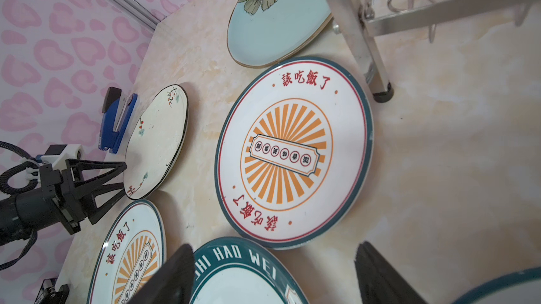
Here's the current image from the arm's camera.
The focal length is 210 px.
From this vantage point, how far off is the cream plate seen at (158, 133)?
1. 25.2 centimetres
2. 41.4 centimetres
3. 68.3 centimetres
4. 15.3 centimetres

2. 41.4 centimetres

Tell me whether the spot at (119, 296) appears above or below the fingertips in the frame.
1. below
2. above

1. below

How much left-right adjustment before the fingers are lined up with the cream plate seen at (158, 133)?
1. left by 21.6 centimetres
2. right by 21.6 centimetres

1. left by 21.6 centimetres

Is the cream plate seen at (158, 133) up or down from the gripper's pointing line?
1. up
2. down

2. down

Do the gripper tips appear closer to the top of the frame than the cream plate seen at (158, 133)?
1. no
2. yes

1. no

